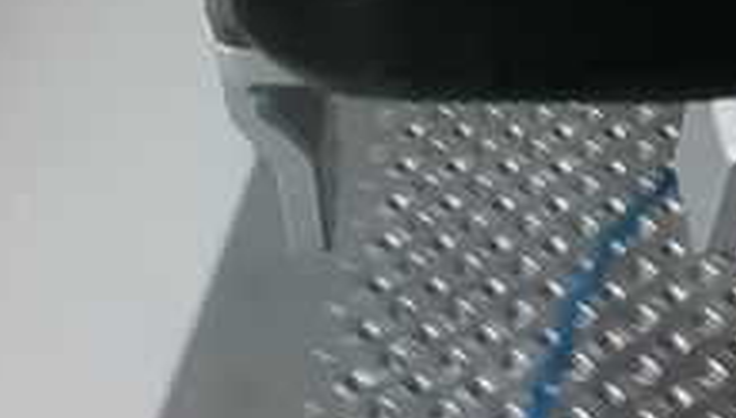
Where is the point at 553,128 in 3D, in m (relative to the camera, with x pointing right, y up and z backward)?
(0.073, 0.032, -0.396)

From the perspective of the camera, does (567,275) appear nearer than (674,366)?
No

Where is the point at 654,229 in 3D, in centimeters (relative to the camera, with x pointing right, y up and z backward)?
(10.1, -0.7, -35.5)

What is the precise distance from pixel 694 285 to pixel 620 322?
0.096ft

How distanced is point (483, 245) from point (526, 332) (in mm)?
42

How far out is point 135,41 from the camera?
1656 millimetres

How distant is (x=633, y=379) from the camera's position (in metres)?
0.311

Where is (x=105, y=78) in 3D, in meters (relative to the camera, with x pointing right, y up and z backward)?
(-0.407, 0.204, -1.607)

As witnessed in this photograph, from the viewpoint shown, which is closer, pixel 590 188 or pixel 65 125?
pixel 590 188

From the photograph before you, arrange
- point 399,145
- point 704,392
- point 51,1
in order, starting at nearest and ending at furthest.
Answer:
point 704,392, point 399,145, point 51,1

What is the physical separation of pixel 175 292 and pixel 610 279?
1033mm

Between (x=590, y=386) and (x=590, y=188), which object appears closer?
(x=590, y=386)

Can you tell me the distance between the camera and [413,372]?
325 mm

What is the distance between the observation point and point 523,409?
0.309 m

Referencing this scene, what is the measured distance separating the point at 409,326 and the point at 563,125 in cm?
11.3

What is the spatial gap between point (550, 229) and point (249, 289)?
109 mm

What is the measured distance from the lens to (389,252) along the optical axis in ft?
1.195

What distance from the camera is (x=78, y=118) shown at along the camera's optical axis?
5.099 feet

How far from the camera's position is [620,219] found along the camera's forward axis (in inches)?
14.11

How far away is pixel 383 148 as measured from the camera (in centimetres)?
40.3

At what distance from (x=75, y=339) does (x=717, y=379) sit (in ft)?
3.608

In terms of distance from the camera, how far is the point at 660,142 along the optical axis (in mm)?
382

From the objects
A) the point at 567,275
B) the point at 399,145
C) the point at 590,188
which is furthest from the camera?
the point at 399,145
